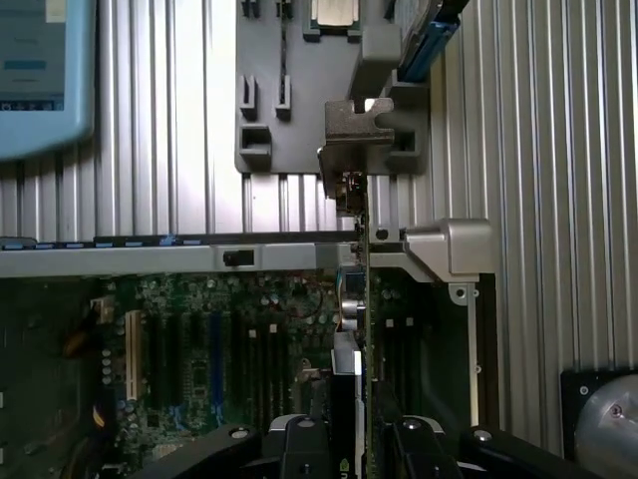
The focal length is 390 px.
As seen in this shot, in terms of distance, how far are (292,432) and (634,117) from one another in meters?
0.540

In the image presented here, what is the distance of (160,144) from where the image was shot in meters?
0.420

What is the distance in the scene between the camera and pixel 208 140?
42.3 centimetres

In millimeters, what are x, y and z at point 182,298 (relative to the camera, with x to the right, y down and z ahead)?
(-138, 56, 399)

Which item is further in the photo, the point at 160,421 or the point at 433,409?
the point at 160,421

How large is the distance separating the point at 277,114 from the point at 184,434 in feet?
1.125

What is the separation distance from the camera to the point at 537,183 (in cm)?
43.6

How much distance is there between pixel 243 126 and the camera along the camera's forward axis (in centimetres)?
37.9

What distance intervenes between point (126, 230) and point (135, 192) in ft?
0.136

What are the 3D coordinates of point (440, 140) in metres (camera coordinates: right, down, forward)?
(0.135, -0.115, 0.433)

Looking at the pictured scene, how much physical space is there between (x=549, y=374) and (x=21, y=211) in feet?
1.972

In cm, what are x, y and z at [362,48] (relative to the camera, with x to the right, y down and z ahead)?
(3.2, -14.3, 28.6)

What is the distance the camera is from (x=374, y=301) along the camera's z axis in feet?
1.329

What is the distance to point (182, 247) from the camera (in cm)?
25.0

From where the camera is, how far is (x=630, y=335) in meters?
0.437

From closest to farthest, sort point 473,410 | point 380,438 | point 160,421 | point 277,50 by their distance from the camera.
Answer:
point 380,438
point 473,410
point 160,421
point 277,50

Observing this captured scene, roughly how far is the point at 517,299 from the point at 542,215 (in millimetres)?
99

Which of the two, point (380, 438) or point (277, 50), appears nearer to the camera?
point (380, 438)

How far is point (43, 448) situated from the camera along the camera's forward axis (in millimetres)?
316

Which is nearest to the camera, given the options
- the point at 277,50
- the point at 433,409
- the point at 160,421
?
the point at 433,409

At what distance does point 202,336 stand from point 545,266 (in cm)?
37.9

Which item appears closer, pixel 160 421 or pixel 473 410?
pixel 473 410

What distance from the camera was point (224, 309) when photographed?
0.400 m
